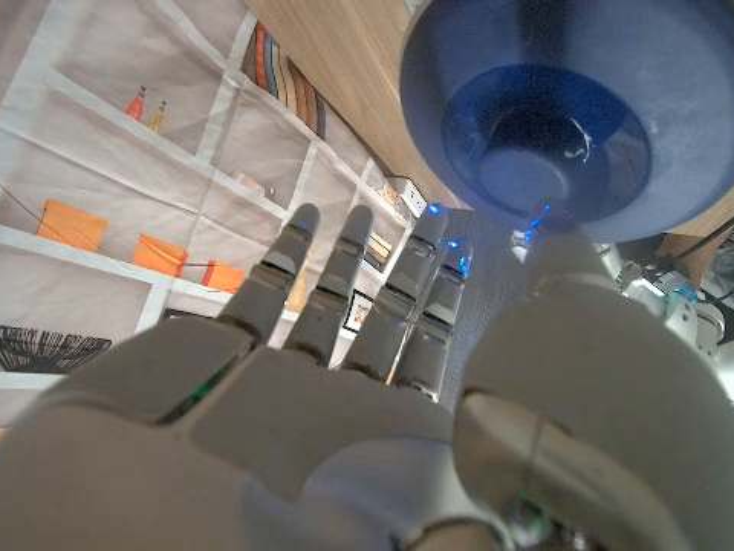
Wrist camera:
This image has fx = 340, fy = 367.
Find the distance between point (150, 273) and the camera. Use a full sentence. Point (150, 273) lies at roughly 484 millimetres from the camera.
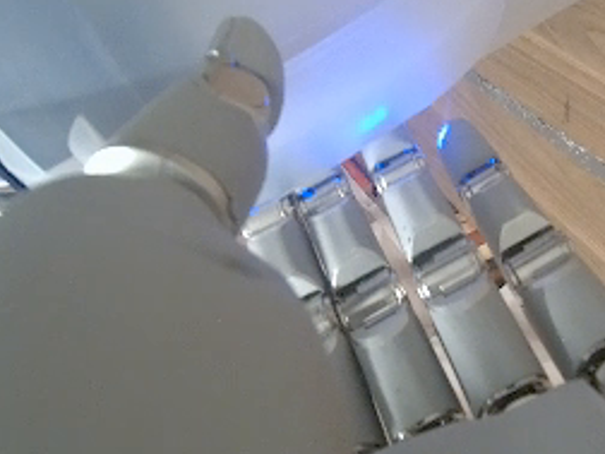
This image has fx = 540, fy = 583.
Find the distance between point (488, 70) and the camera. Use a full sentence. Point (488, 70) lies at roughly 483 millimetres from the camera.
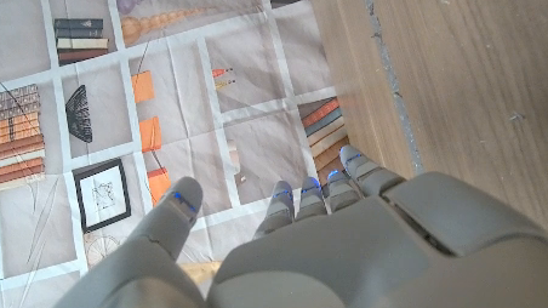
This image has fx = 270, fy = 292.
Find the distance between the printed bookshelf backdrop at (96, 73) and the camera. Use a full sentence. The printed bookshelf backdrop at (96, 73) lies at roughly 586 millimetres from the camera.
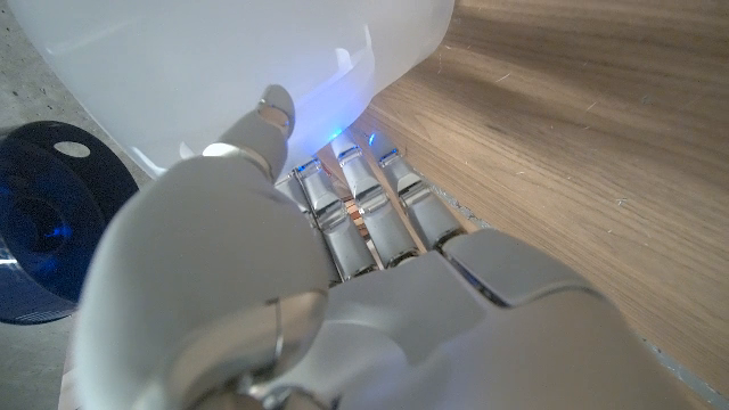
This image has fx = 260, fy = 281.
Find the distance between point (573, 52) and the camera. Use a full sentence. Point (573, 52) lies at roughly 178 millimetres from the camera.
